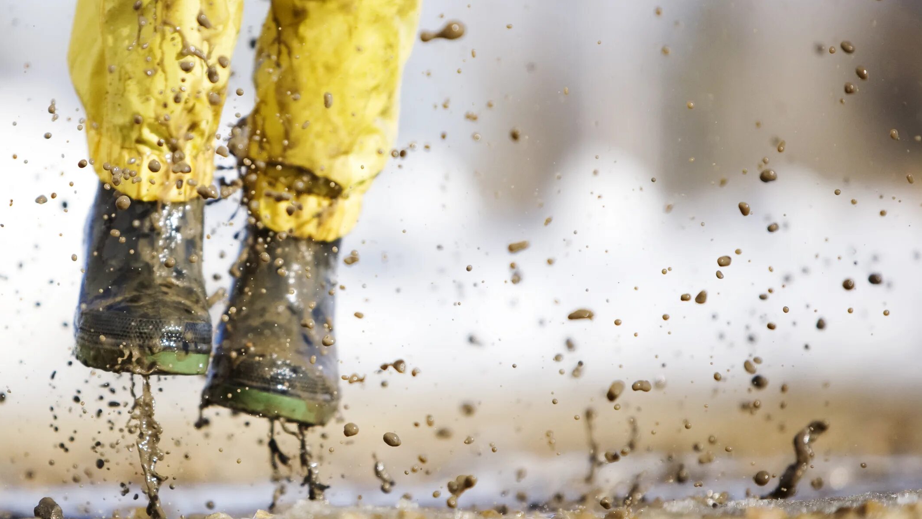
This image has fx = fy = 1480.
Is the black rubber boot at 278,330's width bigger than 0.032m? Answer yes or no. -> Yes.
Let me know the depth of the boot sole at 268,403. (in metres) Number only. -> 0.885
